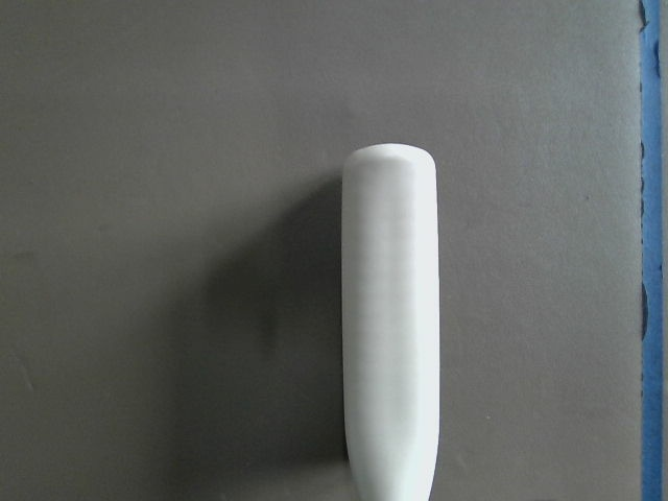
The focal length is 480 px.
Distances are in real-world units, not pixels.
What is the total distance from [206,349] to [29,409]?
0.343ft

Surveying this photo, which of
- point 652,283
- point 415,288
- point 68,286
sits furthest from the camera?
point 68,286

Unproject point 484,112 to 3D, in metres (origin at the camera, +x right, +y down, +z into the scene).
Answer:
(0.079, -0.072, 0.255)

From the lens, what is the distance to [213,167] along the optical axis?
26.4 centimetres

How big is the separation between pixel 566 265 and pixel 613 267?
0.024 m

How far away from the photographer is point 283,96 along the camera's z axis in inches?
10.31

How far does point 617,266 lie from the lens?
24.9cm

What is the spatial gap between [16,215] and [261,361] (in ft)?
0.527

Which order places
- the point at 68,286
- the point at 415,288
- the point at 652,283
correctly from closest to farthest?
the point at 415,288, the point at 652,283, the point at 68,286

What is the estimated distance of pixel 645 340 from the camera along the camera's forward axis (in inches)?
9.70

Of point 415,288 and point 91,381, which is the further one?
point 91,381

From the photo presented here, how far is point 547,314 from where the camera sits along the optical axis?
25.0 cm

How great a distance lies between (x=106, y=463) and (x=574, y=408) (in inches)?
9.87

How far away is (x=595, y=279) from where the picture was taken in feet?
0.817

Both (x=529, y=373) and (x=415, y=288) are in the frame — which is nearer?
(x=415, y=288)

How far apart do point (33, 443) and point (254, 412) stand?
12.4 centimetres

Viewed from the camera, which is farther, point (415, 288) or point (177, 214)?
point (177, 214)

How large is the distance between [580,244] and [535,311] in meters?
0.042

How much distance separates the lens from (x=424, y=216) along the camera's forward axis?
0.202m

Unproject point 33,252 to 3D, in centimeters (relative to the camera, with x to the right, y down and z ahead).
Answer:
(-16.8, 0.2, 26.9)

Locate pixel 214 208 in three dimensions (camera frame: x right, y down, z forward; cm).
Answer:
(-6.6, -2.2, 26.4)

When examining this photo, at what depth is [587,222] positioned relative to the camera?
250mm

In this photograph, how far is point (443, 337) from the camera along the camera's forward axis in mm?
253
